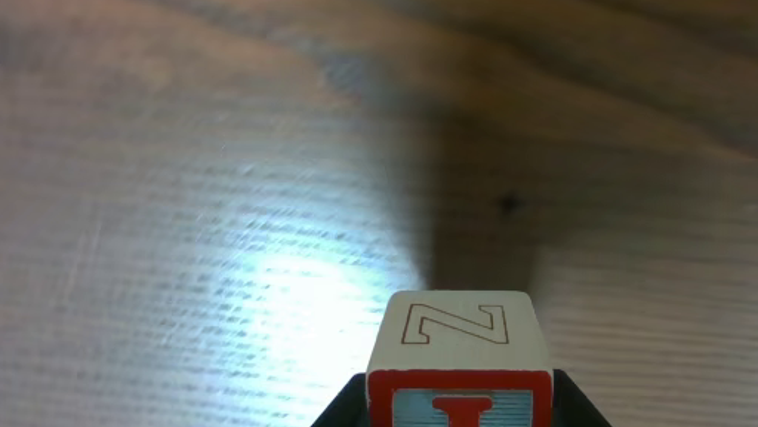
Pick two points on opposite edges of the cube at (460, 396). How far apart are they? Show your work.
Actual span ≈ 2.9 cm
Opposite edges: (367, 396), (551, 396)
Span in the image = 551 − 367 = 184 px
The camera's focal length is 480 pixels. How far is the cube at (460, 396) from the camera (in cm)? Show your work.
Distance from the camera = focal length × actual span / span in the image = 480 × 2.9 / 184 = 7.6 cm
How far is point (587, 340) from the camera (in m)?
0.13
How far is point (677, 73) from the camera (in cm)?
11.2
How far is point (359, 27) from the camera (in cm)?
10.8
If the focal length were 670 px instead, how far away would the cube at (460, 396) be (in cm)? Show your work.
Distance from the camera = focal length × actual span / span in the image = 670 × 2.9 / 184 = 10.6 cm
